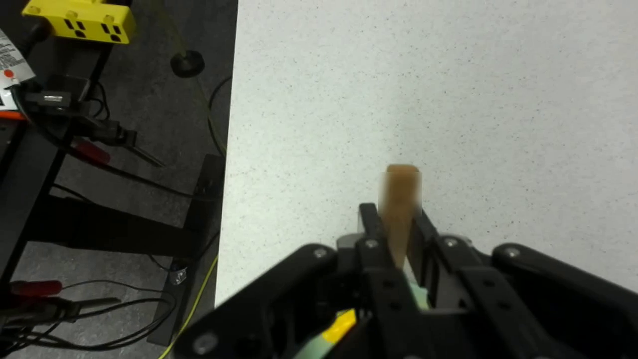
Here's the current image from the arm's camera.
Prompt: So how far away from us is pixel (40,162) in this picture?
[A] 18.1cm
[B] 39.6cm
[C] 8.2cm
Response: B

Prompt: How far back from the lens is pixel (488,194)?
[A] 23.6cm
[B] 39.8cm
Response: B

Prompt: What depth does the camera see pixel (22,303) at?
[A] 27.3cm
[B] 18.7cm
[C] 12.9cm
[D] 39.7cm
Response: D

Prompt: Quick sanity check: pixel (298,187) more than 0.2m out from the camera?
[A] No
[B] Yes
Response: B

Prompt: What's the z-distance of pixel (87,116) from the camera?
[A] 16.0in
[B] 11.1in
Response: A

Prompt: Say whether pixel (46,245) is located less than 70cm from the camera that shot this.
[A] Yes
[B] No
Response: B

